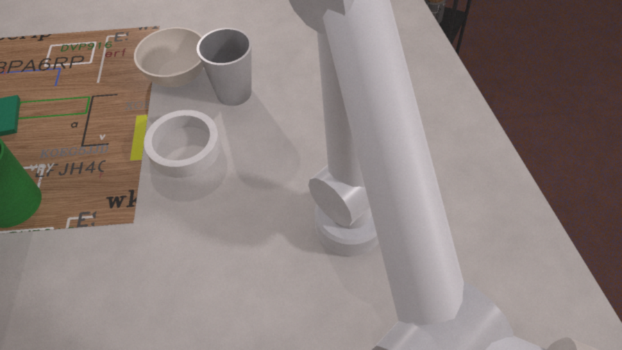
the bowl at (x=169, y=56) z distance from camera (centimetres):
82.7
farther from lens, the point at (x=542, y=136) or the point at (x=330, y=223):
point at (x=542, y=136)
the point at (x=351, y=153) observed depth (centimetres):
50.8
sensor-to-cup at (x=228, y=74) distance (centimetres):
71.7
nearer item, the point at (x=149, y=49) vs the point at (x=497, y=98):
point at (x=149, y=49)
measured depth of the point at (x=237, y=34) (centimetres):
74.1
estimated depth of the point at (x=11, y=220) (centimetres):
66.3
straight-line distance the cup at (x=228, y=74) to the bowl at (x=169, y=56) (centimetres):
16.0
